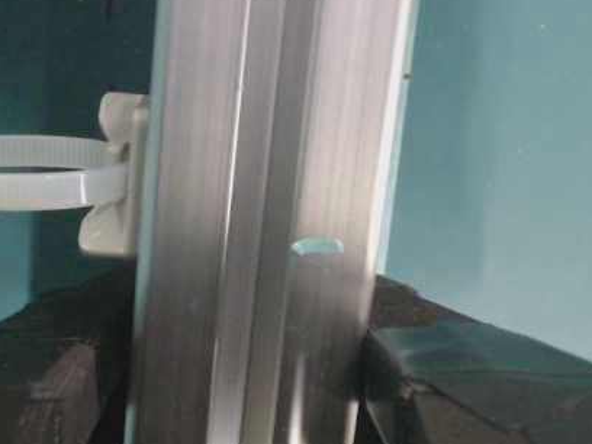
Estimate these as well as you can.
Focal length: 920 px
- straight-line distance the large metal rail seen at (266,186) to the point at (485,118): 7.0cm
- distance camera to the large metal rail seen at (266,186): 11.1cm
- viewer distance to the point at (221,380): 11.4cm
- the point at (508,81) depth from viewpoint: 16.7cm
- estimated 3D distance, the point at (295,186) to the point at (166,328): 2.3cm
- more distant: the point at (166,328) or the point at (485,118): the point at (485,118)
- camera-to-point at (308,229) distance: 11.2cm
